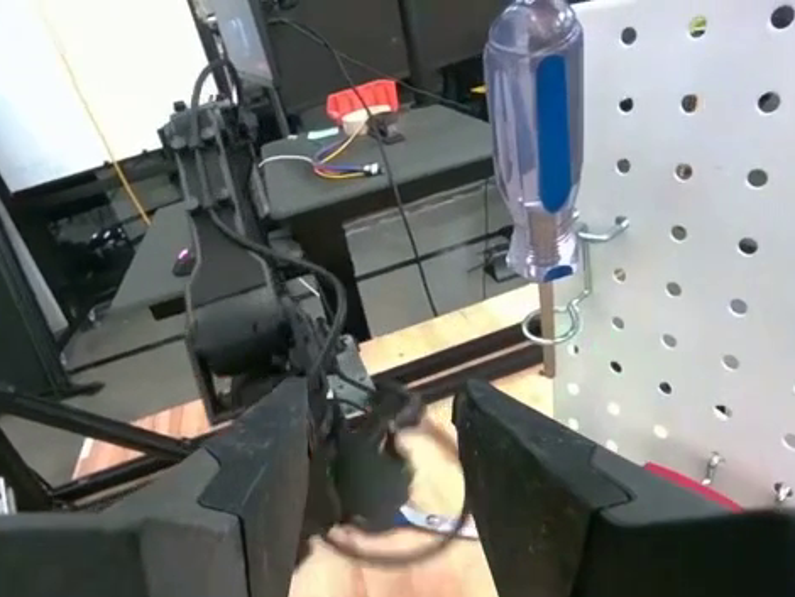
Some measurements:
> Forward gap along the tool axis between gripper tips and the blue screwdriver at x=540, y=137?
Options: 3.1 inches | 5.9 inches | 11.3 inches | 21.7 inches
3.1 inches
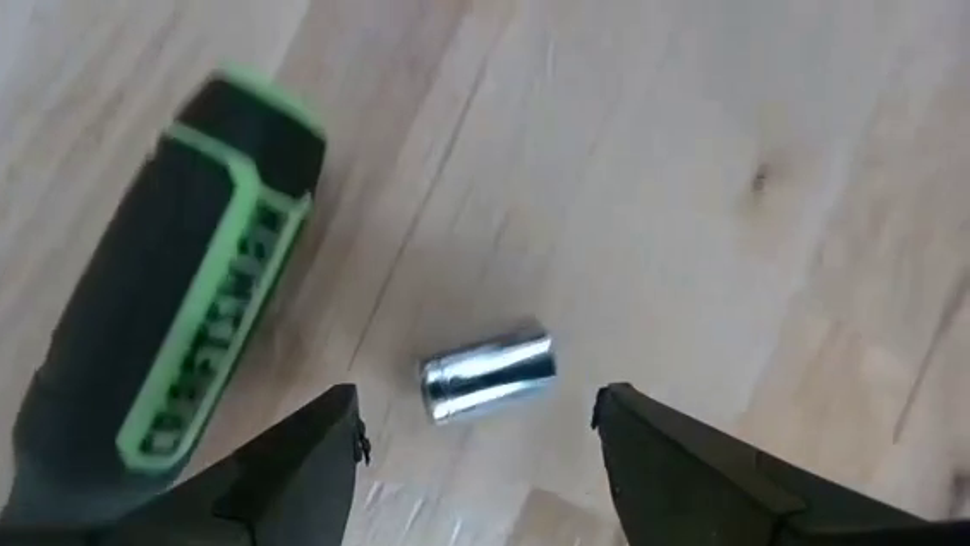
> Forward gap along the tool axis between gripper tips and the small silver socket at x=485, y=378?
0.5 inches
